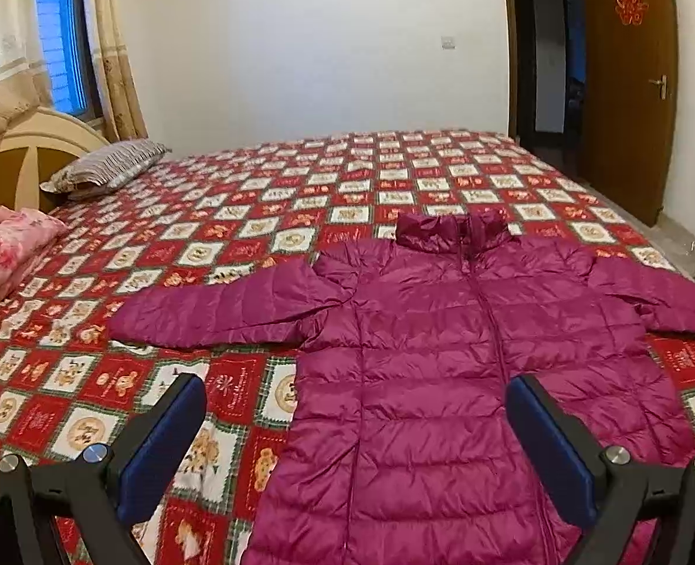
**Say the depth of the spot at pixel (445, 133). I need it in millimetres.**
1245 mm.

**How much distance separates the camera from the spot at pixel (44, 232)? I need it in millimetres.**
736 mm.

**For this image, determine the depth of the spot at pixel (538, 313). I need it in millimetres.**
368 mm.

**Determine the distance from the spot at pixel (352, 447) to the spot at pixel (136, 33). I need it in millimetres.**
2360 mm.

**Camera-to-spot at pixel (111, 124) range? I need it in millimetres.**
1445 mm.

